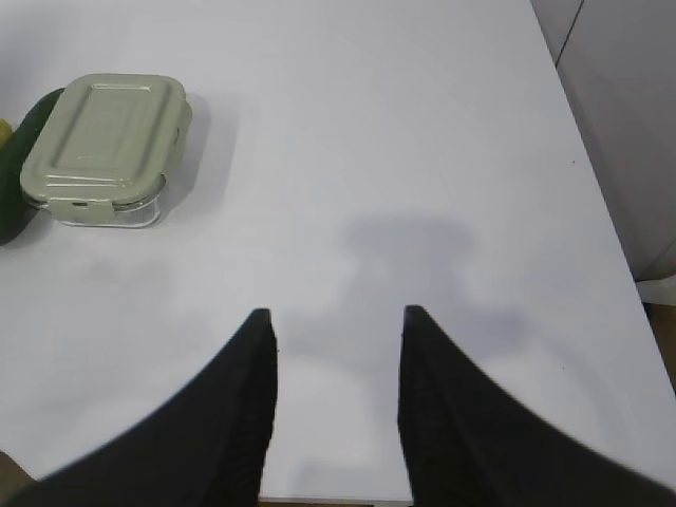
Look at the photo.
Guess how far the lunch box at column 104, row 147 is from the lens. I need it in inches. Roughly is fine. 15 inches
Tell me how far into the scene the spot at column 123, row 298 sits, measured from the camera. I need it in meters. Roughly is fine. 0.38 meters
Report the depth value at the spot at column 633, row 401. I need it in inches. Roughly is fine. 13 inches
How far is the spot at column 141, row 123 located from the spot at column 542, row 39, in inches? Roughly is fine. 17 inches
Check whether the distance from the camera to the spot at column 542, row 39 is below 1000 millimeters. yes
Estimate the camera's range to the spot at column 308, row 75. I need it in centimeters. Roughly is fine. 54 centimeters
